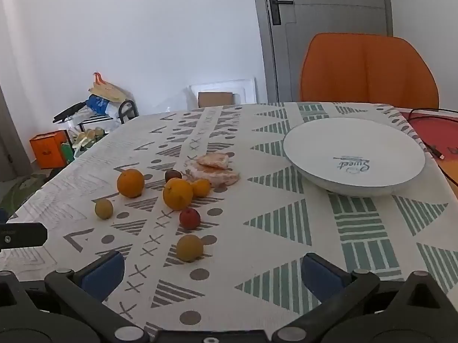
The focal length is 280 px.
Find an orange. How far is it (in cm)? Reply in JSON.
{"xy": [177, 194], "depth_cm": 33.1}
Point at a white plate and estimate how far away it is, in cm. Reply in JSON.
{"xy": [361, 157], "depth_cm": 36.5}
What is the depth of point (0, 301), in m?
0.064
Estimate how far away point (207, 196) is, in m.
0.360
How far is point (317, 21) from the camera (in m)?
1.401
